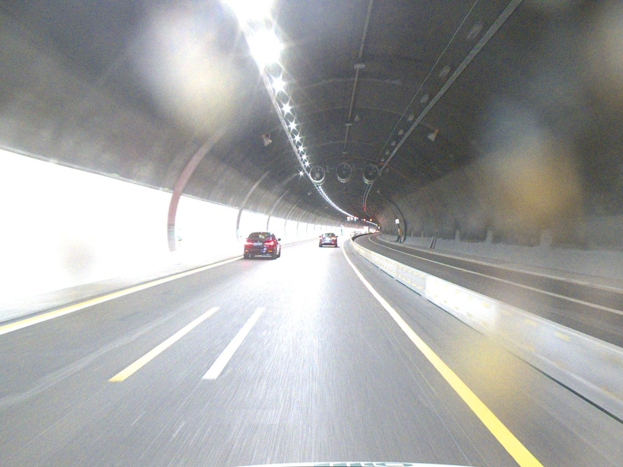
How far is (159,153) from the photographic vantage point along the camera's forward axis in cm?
2288

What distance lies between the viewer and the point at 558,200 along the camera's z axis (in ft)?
85.9

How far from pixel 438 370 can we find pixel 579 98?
1545 centimetres

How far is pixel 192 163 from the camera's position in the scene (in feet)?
90.8

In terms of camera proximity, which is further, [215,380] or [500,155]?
[500,155]

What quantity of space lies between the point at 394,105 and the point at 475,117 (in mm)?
5666

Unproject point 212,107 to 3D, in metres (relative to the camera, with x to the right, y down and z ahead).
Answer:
(-3.77, -4.58, 24.13)

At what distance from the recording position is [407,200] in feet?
232

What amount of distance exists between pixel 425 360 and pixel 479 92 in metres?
19.5

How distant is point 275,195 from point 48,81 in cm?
4902

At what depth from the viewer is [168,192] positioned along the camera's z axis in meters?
26.8

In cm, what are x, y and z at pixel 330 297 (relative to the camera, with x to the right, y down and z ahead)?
(46, 145, 1506)

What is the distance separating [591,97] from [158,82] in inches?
507

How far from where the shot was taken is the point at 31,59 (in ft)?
40.2

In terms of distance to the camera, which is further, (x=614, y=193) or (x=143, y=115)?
(x=614, y=193)

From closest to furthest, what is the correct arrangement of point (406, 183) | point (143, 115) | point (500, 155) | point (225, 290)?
point (225, 290) → point (143, 115) → point (500, 155) → point (406, 183)

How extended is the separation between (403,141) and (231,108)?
719 inches

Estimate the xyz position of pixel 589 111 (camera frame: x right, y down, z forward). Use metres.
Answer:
(8.85, -3.71, 19.77)

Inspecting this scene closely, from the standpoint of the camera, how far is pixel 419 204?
2534 inches

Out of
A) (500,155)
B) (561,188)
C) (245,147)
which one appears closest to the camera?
(561,188)

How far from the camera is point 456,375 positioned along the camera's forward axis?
6.77 meters

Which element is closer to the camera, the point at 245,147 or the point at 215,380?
the point at 215,380

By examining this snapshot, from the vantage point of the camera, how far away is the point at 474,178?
123 ft
